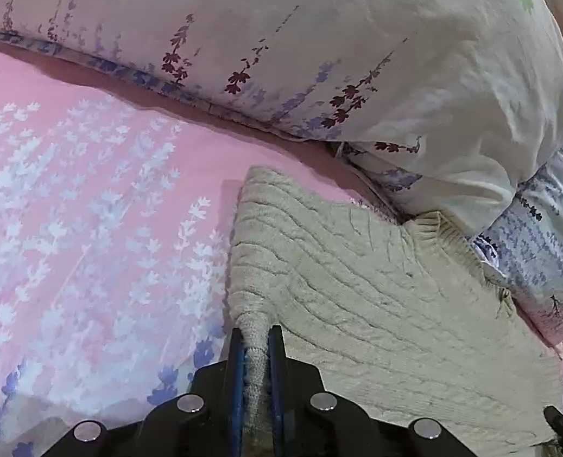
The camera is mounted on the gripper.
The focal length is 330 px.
checking depth order, pixel <36, 28> or the pink bedspread at pixel <14, 205> nearer the camera?
Answer: pink bedspread at pixel <14, 205>
In this image, is pixel <306, 245> over 70mm away from the camera?
Answer: yep
delta depth pixel <509, 305> vs pixel <108, 168>, in mm? Leave out the unit.
Answer: 186
Depth estimate for pixel <178, 159>, please. In mm, please. Leave out the unit.
Answer: 165
Compute the depth of pixel <279, 185> in camera coordinates. In mm, please. Leave out the unit.
Answer: 171
